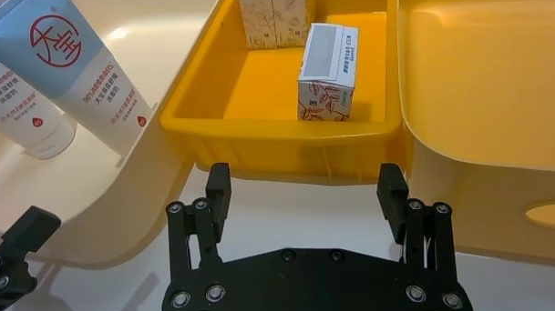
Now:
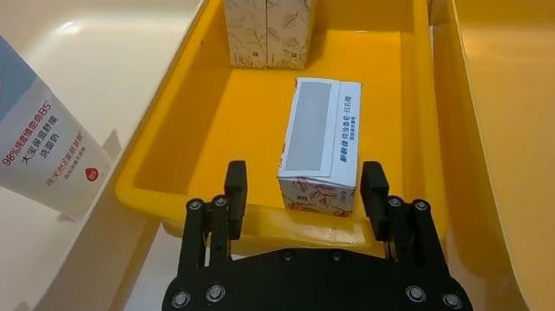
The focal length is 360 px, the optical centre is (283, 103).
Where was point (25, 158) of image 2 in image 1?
[97, 100]
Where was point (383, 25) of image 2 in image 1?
[372, 6]
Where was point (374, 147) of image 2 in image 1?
[363, 98]
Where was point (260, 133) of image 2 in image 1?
[271, 94]
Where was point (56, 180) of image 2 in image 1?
[117, 120]
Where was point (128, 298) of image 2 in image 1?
hidden
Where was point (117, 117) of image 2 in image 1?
[158, 94]
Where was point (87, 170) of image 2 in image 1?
[139, 117]
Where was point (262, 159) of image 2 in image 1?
[273, 113]
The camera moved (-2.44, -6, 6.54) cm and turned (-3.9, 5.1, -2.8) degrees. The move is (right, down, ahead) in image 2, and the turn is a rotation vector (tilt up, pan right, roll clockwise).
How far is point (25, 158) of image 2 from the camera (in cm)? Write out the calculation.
Same point in image 1: (97, 100)
Lens distortion: small
With the camera's turn undone = (97, 100) rotated by (3.9, -5.1, 2.8) degrees = (55, 64)
Shift in y = 64 - 158 = -94 px
Pixels from centre = 64 - 103 = -39 px
Depth = (focal length * move down - pixels from centre * move ahead) / shift = (360 * (-6) - (-39) * 6.54) / (-94) = (-2160 - (-255.06)) / (-94) = -1904.94 / (-94) = 20.3 cm
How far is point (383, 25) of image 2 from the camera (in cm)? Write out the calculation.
Same point in image 1: (372, 6)
Lens distortion: small
With the camera's turn undone = (372, 6) rotated by (3.9, -5.1, 2.8) degrees = (345, -15)
Shift in y = -15 - 25 = -40 px
Pixels from centre = -15 - 103 = -118 px
Depth = (focal length * move down - pixels from centre * move ahead) / shift = (360 * (-6) - (-118) * 6.54) / (-40) = (-2160 - (-771.72)) / (-40) = -1388.28 / (-40) = 34.7 cm
